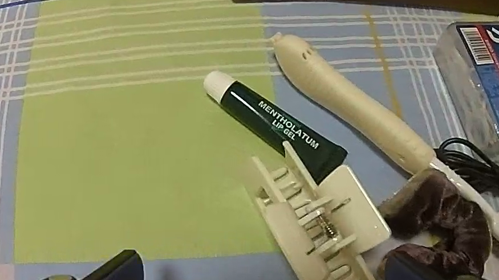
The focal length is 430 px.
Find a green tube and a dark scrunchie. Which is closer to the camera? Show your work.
Green tube: at (250, 107), depth ≈ 21.4 cm
Dark scrunchie: at (430, 205), depth ≈ 18.1 cm
Depths: 18.1 < 21.4
Closer: dark scrunchie
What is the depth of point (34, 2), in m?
0.24
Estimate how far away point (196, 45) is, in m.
0.24
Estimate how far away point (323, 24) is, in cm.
25.4
